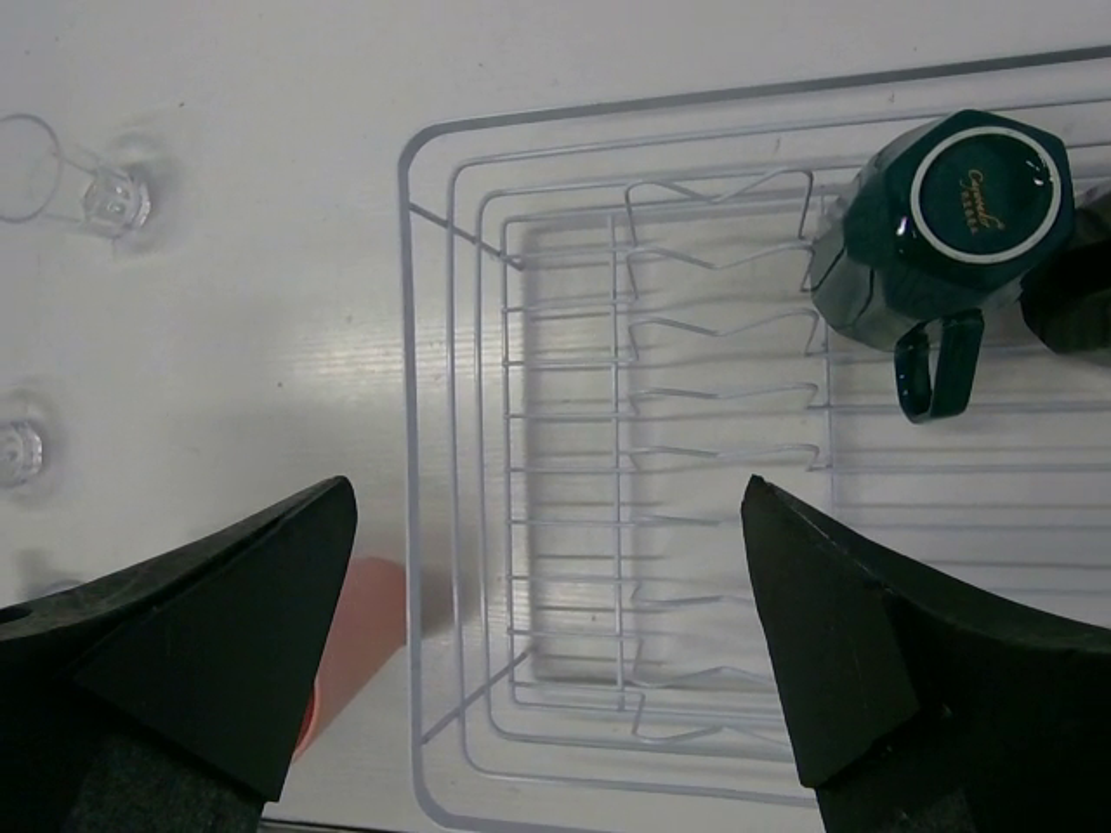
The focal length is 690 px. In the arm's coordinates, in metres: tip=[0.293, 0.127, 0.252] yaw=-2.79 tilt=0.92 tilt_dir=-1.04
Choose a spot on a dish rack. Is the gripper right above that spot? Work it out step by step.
Dish rack: at (622, 354)
Where the gripper would land: (664, 455)
Gap right in the image ≈ -0.024 m
Gap up in the image ≈ 0.058 m
Image right, in the arm's axes = (cos(yaw), sin(yaw)) = (cos(-2.79), sin(-2.79)) = (-0.939, -0.344)
Image up, in the arm's axes = (-sin(yaw), cos(yaw)) = (0.344, -0.939)
Move = gap right * image right + gap up * image up = -0.024 * (-0.939, -0.344) + 0.058 * (0.344, -0.939) = (0.042, -0.046) m
New position = tip + move = (0.293, 0.127) + (0.042, -0.046) = (0.335, 0.081) m
Length of the move = sqrt(0.042^2 + (-0.046)^2) = 0.062 m
Lined up (within 0.02 m)? 0.062 >= 0.02, so no
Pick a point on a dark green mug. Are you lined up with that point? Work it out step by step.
Dark green mug: at (931, 242)
Where the gripper would land: (664, 455)
Gap right in the image ≈ 0.106 m
Gap up in the image ≈ 0.079 m
Image right, in the arm's axes = (cos(yaw), sin(yaw)) = (cos(-2.79), sin(-2.79)) = (-0.939, -0.344)
Image up, in the arm's axes = (-sin(yaw), cos(yaw)) = (0.344, -0.939)
Move = gap right * image right + gap up * image up = 0.106 * (-0.939, -0.344) + 0.079 * (0.344, -0.939) = (-0.072, -0.111) m
New position = tip + move = (0.293, 0.127) + (-0.072, -0.111) = (0.221, 0.016) m
Length of the move = sqrt((-0.072)^2 + (-0.111)^2) = 0.132 m
Lined up (within 0.02 m)? 0.132 >= 0.02, so no
